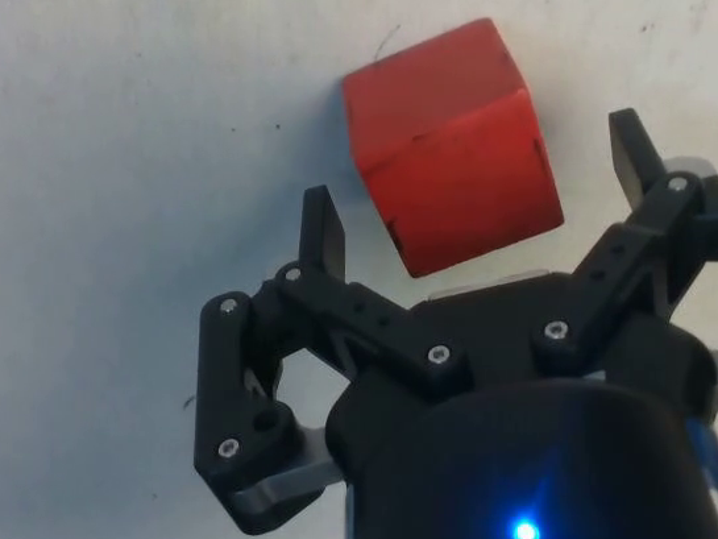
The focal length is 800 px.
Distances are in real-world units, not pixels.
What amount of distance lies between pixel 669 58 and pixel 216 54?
14.4 centimetres

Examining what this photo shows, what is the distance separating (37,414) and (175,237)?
0.364 feet

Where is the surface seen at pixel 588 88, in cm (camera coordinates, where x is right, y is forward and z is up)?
(7.5, 26.4, 5.9)

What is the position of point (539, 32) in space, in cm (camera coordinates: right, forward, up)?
(5.6, 25.0, 7.4)

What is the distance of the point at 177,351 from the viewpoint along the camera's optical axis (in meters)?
0.322

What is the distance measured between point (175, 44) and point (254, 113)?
32 mm

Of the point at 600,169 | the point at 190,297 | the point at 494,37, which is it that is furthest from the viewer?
the point at 190,297

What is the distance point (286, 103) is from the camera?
0.845ft

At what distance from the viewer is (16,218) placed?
27.6 cm

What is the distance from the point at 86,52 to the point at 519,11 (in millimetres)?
131

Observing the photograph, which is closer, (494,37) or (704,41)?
(494,37)

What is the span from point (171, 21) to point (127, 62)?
19 mm

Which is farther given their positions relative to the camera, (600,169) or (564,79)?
(600,169)

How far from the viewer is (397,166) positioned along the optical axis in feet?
0.710

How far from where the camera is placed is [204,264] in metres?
0.295

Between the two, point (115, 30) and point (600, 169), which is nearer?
point (115, 30)

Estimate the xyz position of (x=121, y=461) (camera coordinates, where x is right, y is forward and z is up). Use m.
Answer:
(-0.106, 0.361, -0.086)

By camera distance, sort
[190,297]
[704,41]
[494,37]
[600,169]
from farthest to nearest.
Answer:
1. [190,297]
2. [600,169]
3. [704,41]
4. [494,37]

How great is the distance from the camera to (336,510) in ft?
1.311

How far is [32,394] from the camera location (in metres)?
0.330

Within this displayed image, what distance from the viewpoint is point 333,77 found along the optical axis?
253 mm

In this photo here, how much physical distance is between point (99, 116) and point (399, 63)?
96mm

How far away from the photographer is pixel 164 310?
30.7 cm
